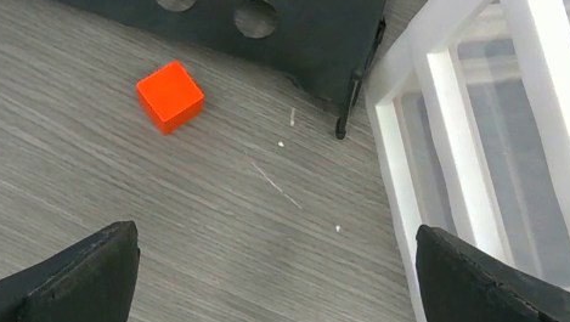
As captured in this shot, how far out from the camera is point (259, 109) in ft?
0.96

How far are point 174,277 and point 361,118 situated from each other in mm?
137

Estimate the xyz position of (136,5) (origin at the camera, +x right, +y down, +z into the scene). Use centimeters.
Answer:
(-8.0, -8.4, 28.5)

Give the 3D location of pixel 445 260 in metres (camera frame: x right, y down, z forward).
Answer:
(0.038, 0.023, 0.123)

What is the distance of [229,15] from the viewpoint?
29.4 cm

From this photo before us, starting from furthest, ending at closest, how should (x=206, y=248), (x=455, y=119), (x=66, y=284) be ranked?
1. (x=206, y=248)
2. (x=455, y=119)
3. (x=66, y=284)

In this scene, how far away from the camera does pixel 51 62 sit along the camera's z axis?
0.28 m

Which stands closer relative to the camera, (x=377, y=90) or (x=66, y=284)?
(x=66, y=284)

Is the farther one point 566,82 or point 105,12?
point 105,12

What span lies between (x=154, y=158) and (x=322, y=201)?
9.2 centimetres

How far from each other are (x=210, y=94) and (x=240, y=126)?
2.4 centimetres

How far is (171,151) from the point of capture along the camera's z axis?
27.8 centimetres

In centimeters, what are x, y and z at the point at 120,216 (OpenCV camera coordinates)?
(-8.3, 2.8, 26.4)

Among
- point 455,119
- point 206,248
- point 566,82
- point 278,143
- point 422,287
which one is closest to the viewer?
point 422,287

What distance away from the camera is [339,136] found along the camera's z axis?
29.6 cm

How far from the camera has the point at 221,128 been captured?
287 millimetres

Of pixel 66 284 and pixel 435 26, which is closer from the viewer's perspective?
pixel 66 284

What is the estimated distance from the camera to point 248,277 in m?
0.27

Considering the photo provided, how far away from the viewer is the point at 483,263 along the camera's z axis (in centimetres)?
10.9

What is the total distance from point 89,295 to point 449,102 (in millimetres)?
171

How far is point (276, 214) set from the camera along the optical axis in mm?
280

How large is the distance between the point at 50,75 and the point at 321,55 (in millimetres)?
146

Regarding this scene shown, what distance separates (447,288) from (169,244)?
0.574 ft
